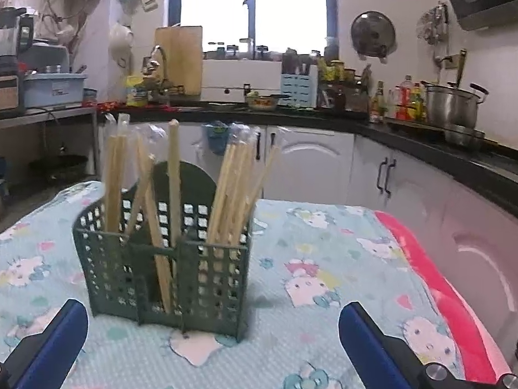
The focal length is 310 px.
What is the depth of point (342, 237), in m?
0.527
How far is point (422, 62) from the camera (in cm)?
140.2
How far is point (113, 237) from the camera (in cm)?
29.1
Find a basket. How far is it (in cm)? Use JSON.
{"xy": [209, 287], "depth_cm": 29.1}
